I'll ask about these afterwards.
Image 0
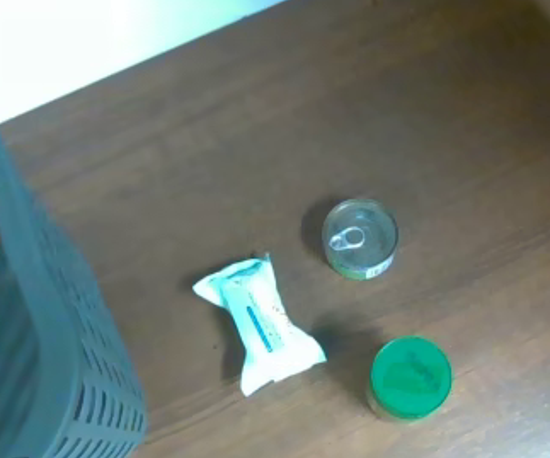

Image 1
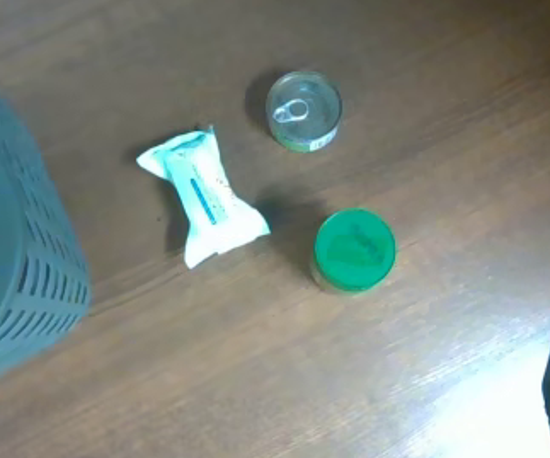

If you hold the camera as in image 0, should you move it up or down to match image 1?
down
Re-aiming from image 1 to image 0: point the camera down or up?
up
